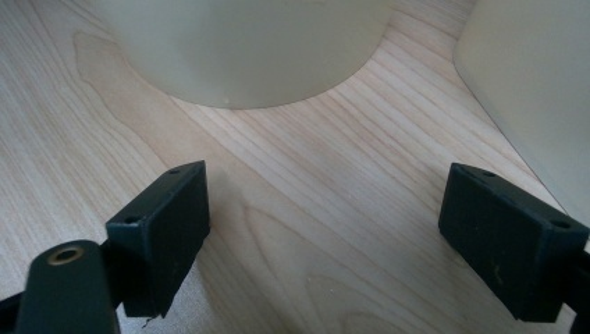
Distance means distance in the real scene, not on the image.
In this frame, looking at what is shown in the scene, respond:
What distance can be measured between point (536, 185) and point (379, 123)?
0.060m

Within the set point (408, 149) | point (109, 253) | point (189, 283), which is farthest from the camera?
point (408, 149)

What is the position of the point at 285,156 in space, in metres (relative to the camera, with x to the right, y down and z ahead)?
(-0.003, -0.004, 0.114)

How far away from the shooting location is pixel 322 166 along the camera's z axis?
0.369ft

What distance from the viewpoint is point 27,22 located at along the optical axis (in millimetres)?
152

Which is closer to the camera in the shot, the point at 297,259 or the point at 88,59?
the point at 297,259

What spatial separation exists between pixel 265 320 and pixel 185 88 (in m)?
0.090

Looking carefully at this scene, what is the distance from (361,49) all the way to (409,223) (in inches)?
2.82

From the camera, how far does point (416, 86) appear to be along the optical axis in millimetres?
130

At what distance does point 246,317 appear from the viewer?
0.089 metres

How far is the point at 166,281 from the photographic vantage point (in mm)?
66

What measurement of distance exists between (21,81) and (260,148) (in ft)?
0.375

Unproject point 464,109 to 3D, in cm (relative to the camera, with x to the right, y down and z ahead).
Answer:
(7.0, -2.4, 12.4)

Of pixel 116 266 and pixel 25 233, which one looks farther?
pixel 25 233

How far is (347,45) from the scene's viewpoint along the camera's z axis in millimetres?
117

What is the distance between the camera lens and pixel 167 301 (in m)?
0.067

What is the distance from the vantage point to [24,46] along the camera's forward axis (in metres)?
0.144

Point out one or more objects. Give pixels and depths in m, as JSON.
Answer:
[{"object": "round tub", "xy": [242, 49], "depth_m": 0.100}, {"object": "square tub", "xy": [536, 84], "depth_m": 0.101}]
